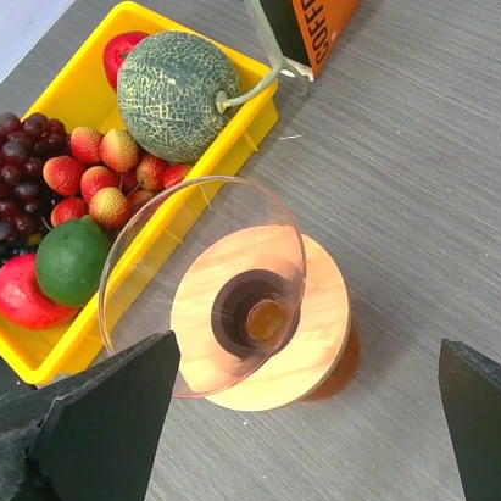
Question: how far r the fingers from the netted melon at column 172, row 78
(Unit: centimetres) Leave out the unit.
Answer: 35.4

